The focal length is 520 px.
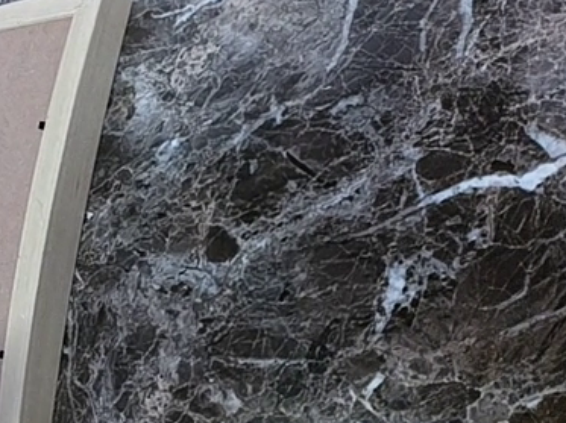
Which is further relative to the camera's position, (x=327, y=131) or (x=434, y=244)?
(x=327, y=131)

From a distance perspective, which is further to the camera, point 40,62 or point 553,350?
point 40,62

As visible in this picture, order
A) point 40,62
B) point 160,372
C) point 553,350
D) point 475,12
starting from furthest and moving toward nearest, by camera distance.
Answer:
point 40,62 > point 160,372 > point 475,12 > point 553,350

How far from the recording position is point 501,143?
0.617 ft

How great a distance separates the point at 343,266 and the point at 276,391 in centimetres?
5.8

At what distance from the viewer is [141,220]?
24.3 cm

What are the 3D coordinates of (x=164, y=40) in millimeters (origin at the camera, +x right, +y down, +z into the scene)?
(-60, -89, 256)

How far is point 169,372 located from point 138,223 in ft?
0.237

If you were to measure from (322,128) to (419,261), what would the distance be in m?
0.068

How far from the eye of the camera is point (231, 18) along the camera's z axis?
9.54 inches

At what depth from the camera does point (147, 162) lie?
0.246 metres

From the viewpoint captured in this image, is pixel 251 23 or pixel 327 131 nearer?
pixel 327 131

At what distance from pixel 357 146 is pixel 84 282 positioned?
0.151 meters

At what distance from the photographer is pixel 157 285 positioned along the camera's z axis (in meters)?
0.234

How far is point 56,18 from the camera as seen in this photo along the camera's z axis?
0.260 m

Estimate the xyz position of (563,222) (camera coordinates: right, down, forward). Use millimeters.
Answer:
(105, 4, 175)

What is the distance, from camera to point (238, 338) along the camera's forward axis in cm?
21.5

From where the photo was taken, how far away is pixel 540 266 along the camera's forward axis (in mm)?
176

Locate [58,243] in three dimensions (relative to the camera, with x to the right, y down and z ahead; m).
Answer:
(-0.112, 0.016, 0.242)

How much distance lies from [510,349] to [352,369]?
6.1 cm

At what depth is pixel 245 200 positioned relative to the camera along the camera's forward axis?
22.4 cm

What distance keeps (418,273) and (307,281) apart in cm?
4.5

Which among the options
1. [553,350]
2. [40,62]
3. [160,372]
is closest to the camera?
[553,350]
